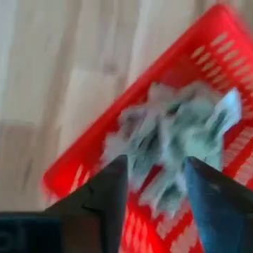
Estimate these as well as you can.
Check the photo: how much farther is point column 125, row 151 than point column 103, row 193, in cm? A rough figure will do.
9 centimeters
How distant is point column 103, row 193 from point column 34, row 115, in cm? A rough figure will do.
12 centimeters
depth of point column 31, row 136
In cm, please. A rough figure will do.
17 centimeters
